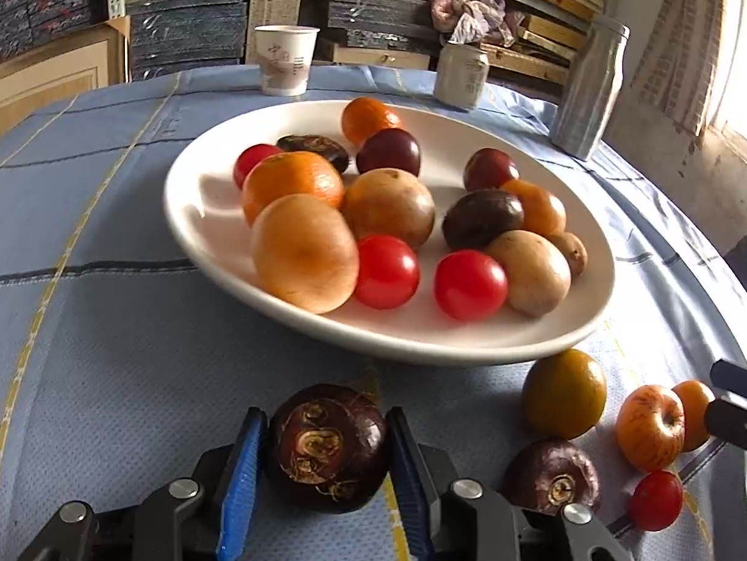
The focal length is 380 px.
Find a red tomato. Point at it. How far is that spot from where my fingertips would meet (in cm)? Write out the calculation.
Where the fingertips would meet: at (323, 424), depth ≈ 13.1 cm
Red tomato: at (469, 280), depth ≈ 14.0 cm
Ahead = object depth - fingertip depth = 14.0 - 13.1 = 0.9 cm
Right of the fingertips ≈ 5.8 cm
Down from the fingertips ≈ -5.3 cm
Straight-line distance = √(ahead² + right² + down²) = √(0.9² + 5.8² + (-5.3)²) = 7.9 cm
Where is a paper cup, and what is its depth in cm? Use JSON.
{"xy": [283, 49], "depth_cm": 32.7}
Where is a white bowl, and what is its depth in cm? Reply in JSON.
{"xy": [202, 198], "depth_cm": 18.2}
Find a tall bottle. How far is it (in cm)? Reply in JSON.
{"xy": [595, 79], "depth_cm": 29.8}
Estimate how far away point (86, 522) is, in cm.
6.2
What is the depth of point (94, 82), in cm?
81.6
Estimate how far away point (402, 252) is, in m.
0.143
